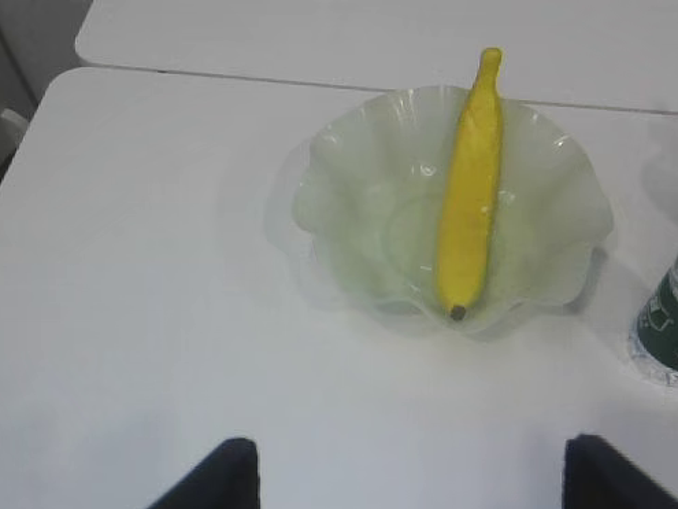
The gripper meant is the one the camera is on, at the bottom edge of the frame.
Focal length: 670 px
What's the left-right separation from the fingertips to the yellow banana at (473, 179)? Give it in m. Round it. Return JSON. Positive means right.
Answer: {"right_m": 0.05}
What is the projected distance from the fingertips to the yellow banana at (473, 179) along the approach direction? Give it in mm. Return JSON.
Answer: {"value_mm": 388}
